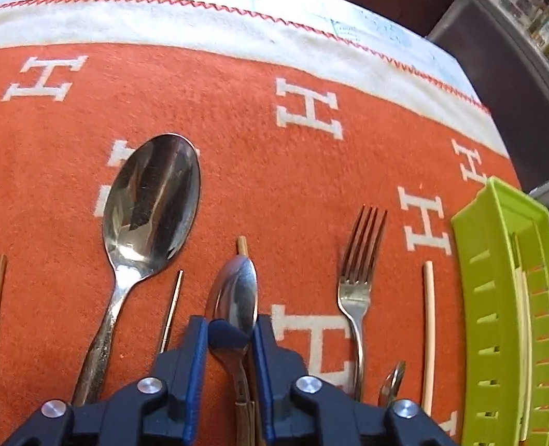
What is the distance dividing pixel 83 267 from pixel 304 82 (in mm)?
186

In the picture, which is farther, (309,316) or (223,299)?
(309,316)

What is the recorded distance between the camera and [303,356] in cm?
13.9

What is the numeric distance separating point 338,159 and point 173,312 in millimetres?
131

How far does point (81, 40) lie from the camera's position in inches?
6.64

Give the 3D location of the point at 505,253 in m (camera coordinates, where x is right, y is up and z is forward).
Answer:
(0.144, -0.016, 0.159)

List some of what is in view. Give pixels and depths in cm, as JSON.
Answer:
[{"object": "medium spoon", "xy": [234, 298], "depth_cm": 11.9}, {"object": "fork", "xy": [359, 269], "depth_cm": 16.5}, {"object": "thin metal chopstick", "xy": [171, 306], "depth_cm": 12.7}, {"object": "large spoon", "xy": [151, 207], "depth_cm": 12.4}, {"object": "cream chopstick", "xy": [429, 328], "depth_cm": 16.6}]

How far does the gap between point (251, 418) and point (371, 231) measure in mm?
118

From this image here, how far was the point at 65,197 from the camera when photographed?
128mm

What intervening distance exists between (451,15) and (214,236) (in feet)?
3.284

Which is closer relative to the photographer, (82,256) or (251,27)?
(82,256)

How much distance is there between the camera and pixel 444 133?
261 millimetres

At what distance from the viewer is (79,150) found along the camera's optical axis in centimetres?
13.9

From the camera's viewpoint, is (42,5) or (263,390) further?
(42,5)

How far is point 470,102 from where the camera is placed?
328 millimetres

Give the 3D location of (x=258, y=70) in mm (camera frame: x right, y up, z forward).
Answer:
(-8, 105, 204)

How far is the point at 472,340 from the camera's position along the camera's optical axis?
17.1 cm

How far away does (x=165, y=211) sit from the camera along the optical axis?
126mm
